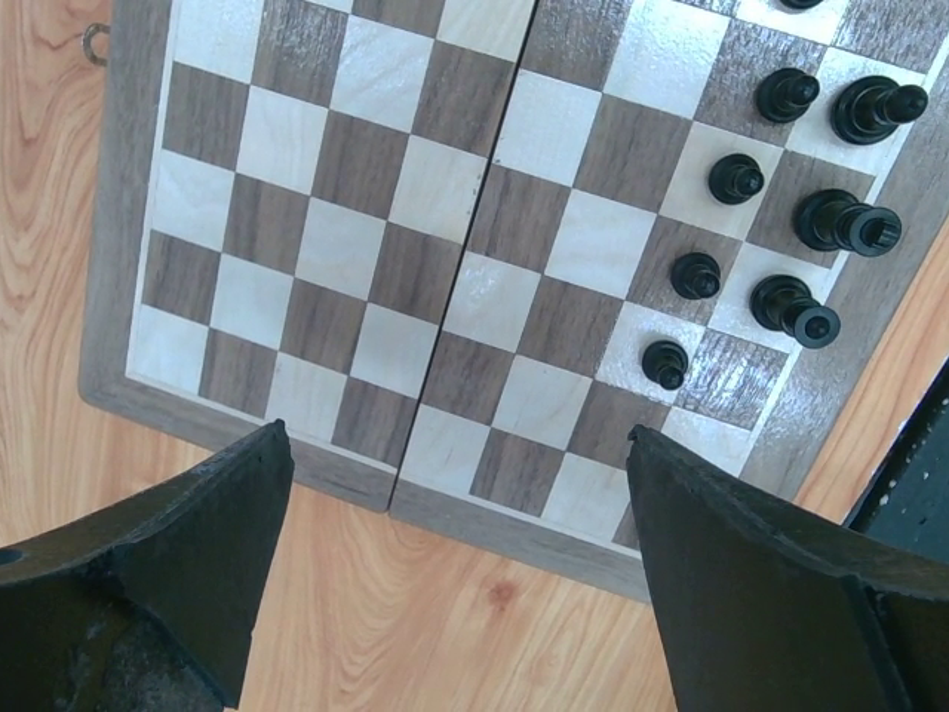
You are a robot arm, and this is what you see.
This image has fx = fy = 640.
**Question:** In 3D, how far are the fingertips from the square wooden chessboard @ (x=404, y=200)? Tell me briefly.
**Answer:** Estimated at 108 millimeters.

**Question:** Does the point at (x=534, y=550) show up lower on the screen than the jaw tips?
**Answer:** Yes.

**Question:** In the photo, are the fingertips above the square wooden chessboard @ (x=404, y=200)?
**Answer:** No.

